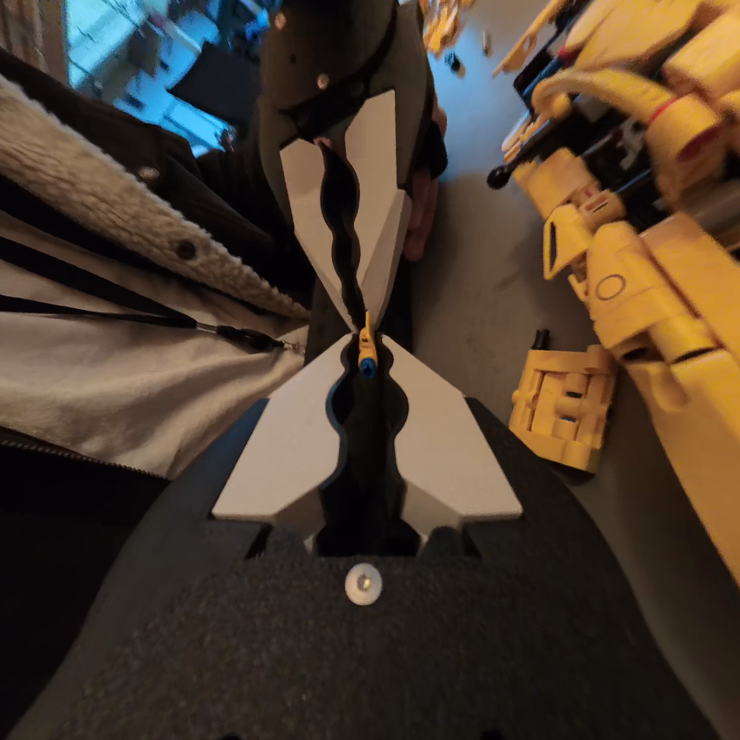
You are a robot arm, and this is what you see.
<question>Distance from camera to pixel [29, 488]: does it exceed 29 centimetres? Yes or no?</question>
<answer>no</answer>
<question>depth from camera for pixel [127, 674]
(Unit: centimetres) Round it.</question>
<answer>about 4 centimetres</answer>
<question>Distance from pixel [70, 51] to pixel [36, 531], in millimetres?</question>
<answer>about 6425 millimetres</answer>
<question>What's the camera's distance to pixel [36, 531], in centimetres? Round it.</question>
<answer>about 15 centimetres</answer>
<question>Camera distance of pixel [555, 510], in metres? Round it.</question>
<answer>about 0.06 metres</answer>
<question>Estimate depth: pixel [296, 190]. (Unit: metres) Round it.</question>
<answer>about 0.16 metres</answer>
